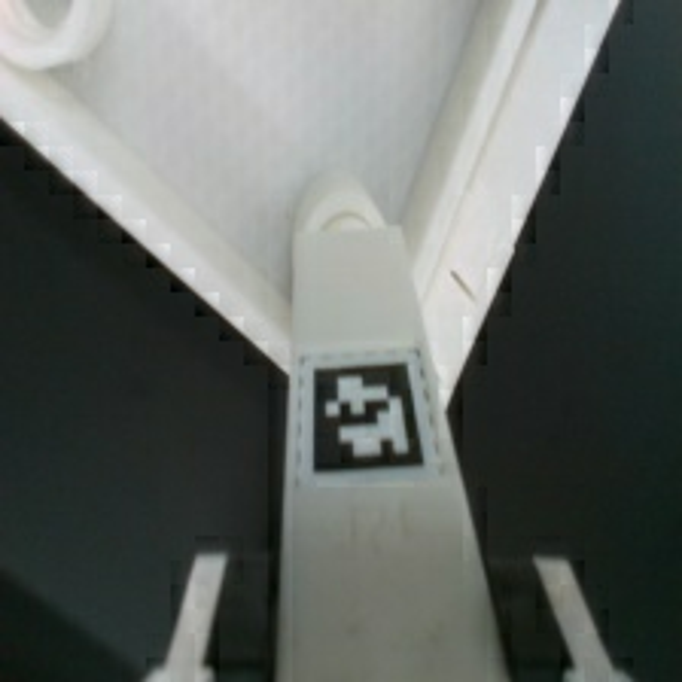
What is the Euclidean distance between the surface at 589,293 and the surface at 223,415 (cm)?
They're about 15.6 cm apart.

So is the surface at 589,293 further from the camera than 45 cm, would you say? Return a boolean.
False

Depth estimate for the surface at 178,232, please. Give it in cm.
Estimated at 14.8 cm.

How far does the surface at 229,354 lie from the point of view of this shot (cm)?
18.5 cm.

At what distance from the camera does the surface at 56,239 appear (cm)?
Approximately 16.7 cm.

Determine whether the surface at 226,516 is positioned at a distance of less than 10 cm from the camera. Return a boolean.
False

